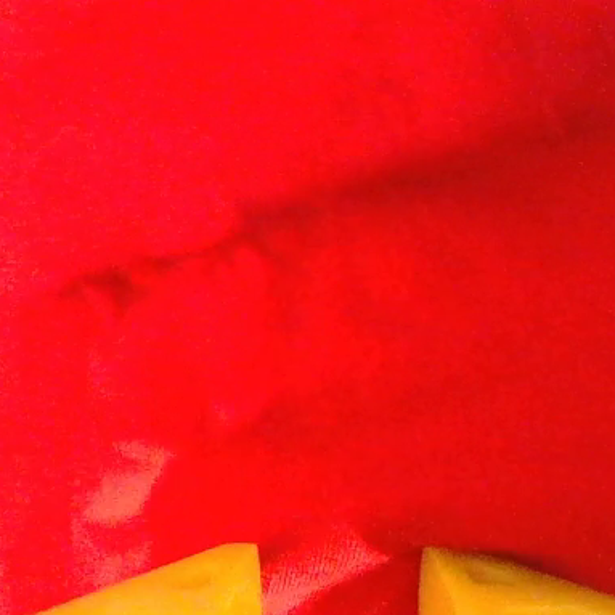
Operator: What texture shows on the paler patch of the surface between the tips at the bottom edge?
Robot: It has a fine, ribbed weave of thin lines.
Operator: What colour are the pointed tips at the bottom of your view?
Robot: Yellow-orange
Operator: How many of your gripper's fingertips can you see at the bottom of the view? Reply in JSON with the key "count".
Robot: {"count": 2}
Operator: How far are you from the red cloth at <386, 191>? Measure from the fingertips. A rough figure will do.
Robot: 6 centimetres in a straight line.
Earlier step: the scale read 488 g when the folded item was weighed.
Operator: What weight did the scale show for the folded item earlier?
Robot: 488 g
